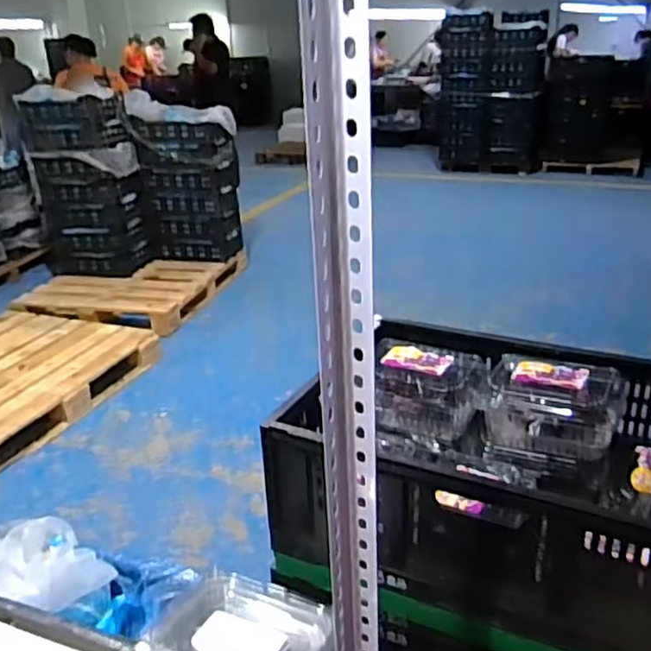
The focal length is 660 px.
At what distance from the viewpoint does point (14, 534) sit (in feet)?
4.92

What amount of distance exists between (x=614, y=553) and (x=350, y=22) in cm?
64.2

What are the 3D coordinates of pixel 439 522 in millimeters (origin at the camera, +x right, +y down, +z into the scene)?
(147, 252, 837)

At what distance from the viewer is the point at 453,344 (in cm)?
116.8

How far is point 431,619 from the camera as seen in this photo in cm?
90.0

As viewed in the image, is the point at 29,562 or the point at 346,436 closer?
the point at 346,436

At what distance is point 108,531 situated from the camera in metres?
2.26

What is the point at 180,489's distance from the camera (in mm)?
2493

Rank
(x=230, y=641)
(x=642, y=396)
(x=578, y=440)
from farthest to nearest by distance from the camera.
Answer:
(x=642, y=396) > (x=578, y=440) > (x=230, y=641)

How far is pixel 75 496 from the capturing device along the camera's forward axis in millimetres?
2450

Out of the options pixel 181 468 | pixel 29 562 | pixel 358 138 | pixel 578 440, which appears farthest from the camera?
pixel 181 468

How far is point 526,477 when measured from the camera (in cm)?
100.9

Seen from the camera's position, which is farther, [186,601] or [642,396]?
[642,396]

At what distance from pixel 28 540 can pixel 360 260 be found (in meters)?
1.33

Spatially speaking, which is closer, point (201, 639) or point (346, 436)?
point (346, 436)

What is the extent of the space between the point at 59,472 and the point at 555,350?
7.080 ft

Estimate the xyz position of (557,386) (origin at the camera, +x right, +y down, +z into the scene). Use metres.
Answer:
(0.355, 0.092, 0.985)

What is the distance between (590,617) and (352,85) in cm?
69.7

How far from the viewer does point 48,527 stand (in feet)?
5.01

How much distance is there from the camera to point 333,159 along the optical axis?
456 millimetres

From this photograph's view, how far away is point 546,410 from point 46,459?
2.27 metres

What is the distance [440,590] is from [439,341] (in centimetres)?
44.0

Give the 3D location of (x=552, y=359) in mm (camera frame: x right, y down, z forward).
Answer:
(373, 55, 1059)
